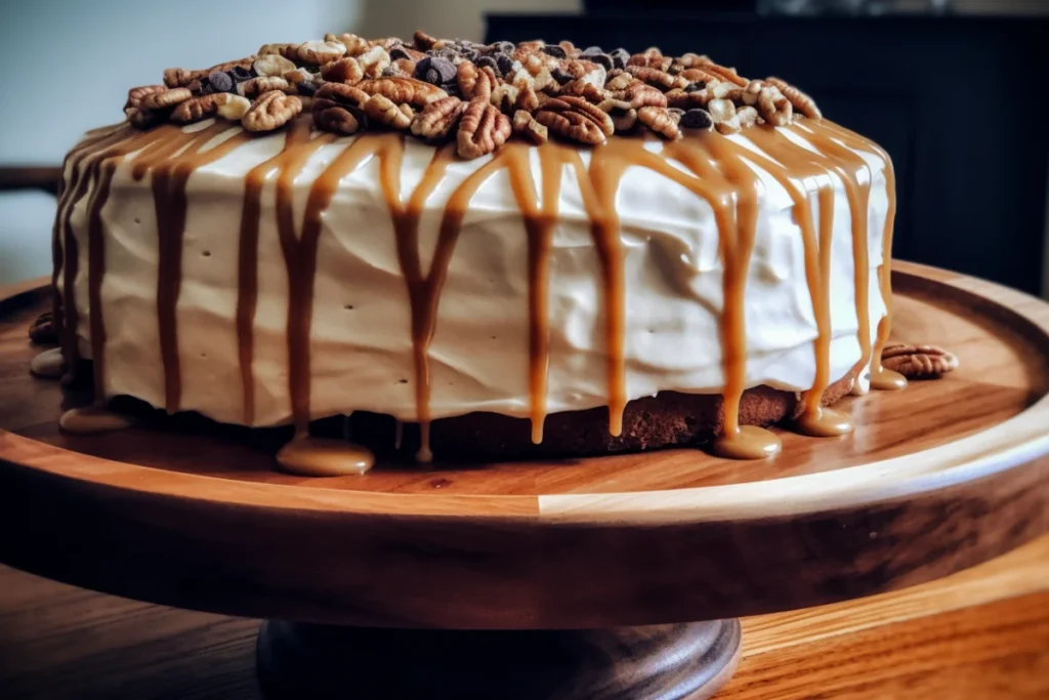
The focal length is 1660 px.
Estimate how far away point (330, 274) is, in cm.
44.1
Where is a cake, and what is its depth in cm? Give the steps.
Position in the image: (475, 253)
Edge pixels: (53, 241), (884, 259)
Size in the image = √((884 − 53)² + (259 − 241)²) = 831 px
Real size ≈ 22.7 cm
Distance = focal length × real size / size in the image = 1660 × 22.7 / 831 = 45.3 cm
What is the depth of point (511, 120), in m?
0.459
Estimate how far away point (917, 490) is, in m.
0.402
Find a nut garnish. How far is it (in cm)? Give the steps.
Position in the image: (465, 84)
Edge pixels: (134, 89), (811, 99)
Size in the image = √((811 − 134)² + (99 − 89)²) = 677 px
Real size ≈ 19.7 cm
Distance = focal length × real size / size in the image = 1660 × 19.7 / 677 = 48.3 cm
